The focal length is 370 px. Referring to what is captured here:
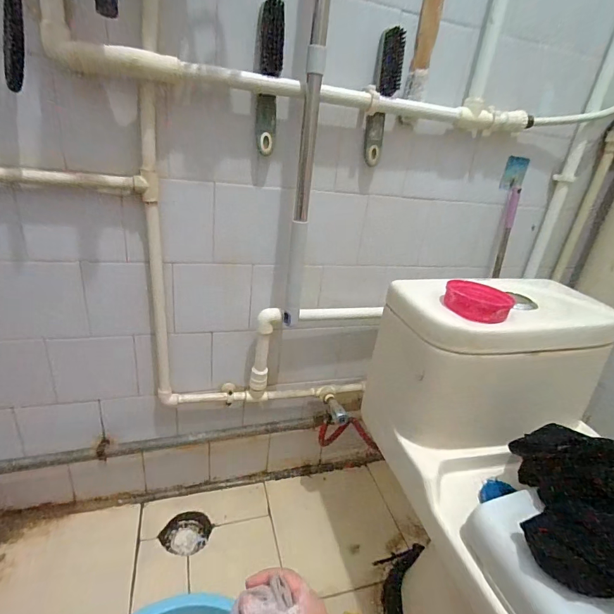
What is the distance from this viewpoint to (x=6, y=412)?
28.43 inches

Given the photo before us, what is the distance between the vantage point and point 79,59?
0.503m

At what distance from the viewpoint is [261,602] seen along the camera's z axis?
0.348 metres

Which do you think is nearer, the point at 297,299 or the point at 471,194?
the point at 297,299

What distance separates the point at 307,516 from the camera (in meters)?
0.927

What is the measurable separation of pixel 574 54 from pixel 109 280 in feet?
3.363

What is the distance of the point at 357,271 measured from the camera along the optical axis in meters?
0.828

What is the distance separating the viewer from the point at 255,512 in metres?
0.916

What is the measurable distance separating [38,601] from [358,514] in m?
0.683

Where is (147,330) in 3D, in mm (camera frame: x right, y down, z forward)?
(-310, 46, 728)

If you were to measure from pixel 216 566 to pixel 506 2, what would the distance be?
47.85 inches

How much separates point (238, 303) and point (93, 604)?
632 mm

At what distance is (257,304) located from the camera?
0.781m

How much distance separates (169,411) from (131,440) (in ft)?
0.355

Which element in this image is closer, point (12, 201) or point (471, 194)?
point (12, 201)

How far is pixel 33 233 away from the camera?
606mm

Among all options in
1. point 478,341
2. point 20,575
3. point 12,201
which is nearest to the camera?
point 478,341

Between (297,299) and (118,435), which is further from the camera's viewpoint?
(118,435)

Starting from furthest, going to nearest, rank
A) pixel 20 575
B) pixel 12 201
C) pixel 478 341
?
pixel 20 575 > pixel 12 201 > pixel 478 341

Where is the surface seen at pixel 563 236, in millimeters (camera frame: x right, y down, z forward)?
(636, -175, 926)

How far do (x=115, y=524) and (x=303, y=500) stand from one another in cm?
43.9

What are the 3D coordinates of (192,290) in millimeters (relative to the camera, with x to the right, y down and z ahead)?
(-222, -31, 726)

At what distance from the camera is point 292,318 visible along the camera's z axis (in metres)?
0.724
